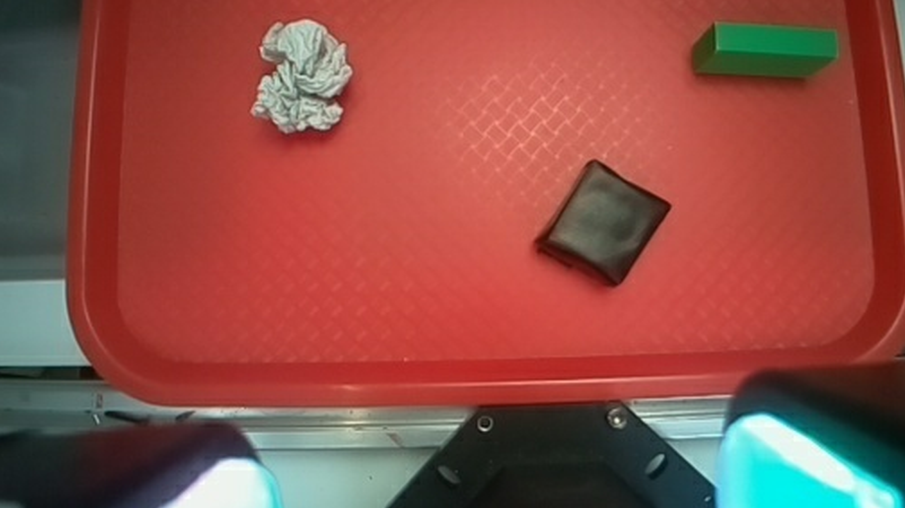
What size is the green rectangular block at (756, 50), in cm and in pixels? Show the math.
Actual size ≈ 7.2 cm
Opposite edges: (694, 48), (839, 54)
Apparent size = √((839 − 694)² + (54 − 48)²) = 145 px
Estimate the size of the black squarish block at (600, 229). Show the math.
Actual size ≈ 4.6 cm
Opposite edges: (576, 266), (630, 184)
Apparent size = √((630 − 576)² + (266 − 184)²) = 98 px
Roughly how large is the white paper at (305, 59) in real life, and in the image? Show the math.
Actual size ≈ 5.1 cm
Opposite edges: (296, 131), (311, 21)
Apparent size = √((311 − 296)² + (131 − 21)²) = 111 px
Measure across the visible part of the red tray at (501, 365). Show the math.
Actual size ≈ 41.5 cm
Opposite edges: (76, 113), (904, 96)
Apparent size = √((904 − 76)² + (113 − 96)²) = 828 px
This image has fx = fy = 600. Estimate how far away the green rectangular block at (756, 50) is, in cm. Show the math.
Depth = focal length × actual size ÷ apparent size = 600 × 7.2 ÷ 145 = 29.8 cm
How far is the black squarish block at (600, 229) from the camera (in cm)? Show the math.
Depth = focal length × actual size ÷ apparent size = 600 × 4.6 ÷ 98 = 28.2 cm
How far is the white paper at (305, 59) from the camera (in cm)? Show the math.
Depth = focal length × actual size ÷ apparent size = 600 × 5.1 ÷ 111 = 27.6 cm
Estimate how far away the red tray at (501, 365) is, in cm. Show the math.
Depth = focal length × actual size ÷ apparent size = 600 × 41.5 ÷ 828 = 30.1 cm
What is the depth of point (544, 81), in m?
0.297
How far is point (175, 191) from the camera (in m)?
0.287
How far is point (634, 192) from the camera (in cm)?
27.5
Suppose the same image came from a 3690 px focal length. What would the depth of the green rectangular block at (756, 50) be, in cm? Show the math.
Depth = focal length × actual size ÷ apparent size = 3690 × 7.2 ÷ 145 = 183.2 cm
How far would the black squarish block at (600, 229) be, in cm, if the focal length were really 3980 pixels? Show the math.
Depth = focal length × actual size ÷ apparent size = 3980 × 4.6 ÷ 98 = 186.8 cm
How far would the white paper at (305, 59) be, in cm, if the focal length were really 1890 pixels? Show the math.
Depth = focal length × actual size ÷ apparent size = 1890 × 5.1 ÷ 111 = 86.8 cm
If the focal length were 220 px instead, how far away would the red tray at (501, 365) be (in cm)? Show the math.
Depth = focal length × actual size ÷ apparent size = 220 × 41.5 ÷ 828 = 11.0 cm
